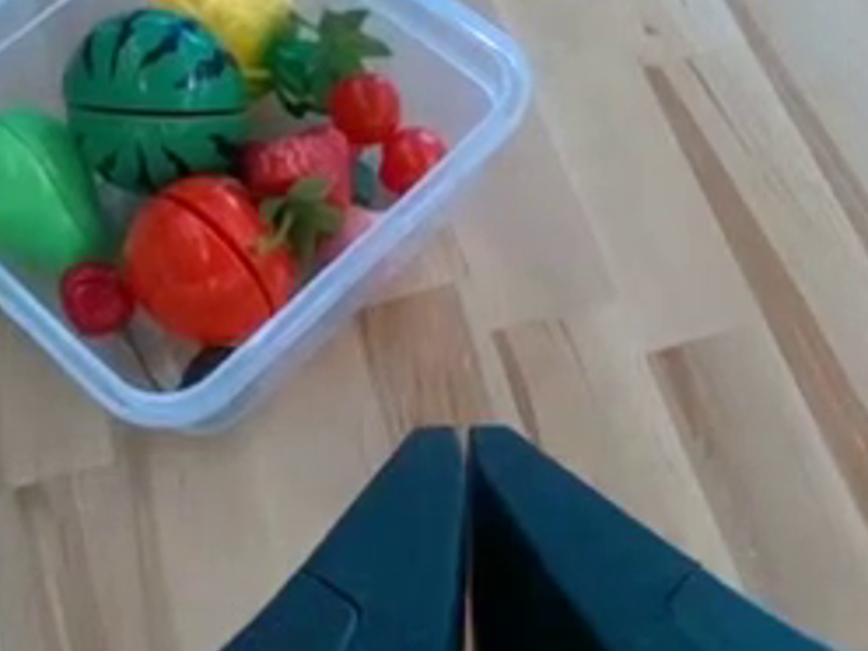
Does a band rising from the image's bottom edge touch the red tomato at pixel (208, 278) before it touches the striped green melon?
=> yes
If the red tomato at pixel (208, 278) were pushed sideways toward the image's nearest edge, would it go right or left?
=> left
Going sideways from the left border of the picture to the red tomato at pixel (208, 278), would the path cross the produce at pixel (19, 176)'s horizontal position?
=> yes
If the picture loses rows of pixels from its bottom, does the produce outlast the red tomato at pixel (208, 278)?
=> yes
